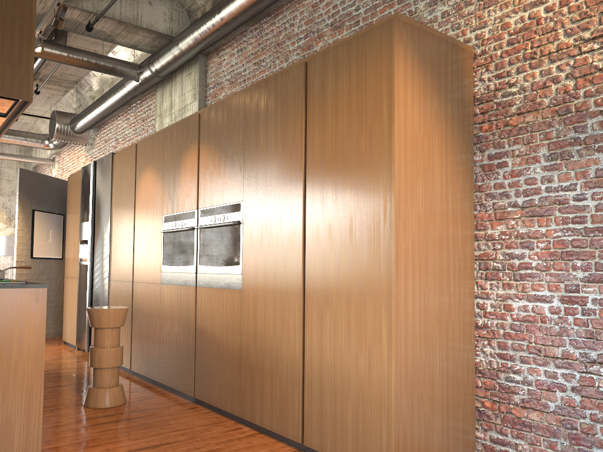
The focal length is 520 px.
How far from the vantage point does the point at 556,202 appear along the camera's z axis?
133 inches

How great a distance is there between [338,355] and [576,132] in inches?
83.3

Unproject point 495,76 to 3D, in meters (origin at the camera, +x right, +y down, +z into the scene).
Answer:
(1.40, -1.20, 3.76)

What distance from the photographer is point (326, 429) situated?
3686 millimetres

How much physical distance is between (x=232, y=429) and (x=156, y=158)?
3.37 meters

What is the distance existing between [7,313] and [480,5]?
396cm

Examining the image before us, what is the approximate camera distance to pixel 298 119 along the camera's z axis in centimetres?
408

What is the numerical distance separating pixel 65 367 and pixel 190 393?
9.09 feet

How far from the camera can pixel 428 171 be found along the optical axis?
3493 millimetres

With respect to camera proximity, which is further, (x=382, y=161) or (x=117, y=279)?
(x=117, y=279)

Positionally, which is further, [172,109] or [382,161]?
[172,109]

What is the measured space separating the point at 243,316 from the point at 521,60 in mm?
2959

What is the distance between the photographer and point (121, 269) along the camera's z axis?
706 cm

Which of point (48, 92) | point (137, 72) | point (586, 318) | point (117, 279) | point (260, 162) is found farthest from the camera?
point (48, 92)

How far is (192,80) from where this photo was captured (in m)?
7.39

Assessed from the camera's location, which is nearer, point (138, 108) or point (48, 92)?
point (138, 108)

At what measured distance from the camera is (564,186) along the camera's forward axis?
11.0ft

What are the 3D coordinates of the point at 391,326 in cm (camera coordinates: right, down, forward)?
(56, 52, 325)

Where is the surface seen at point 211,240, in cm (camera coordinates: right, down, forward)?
(-89, -2, 513)

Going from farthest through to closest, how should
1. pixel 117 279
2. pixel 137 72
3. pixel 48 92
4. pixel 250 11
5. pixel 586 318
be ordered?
pixel 48 92 → pixel 137 72 → pixel 117 279 → pixel 250 11 → pixel 586 318

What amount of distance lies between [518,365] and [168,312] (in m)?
3.75

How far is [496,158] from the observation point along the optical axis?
3.73 meters

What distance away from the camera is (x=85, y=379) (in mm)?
6404
